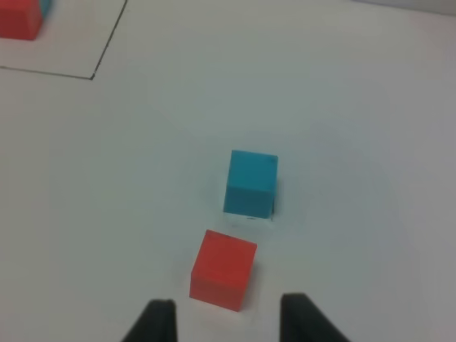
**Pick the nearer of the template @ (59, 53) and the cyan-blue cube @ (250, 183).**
cyan-blue cube

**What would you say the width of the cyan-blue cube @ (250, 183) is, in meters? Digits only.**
0.042

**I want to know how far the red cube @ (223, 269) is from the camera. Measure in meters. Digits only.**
0.363

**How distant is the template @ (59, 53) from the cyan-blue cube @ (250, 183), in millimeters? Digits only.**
285

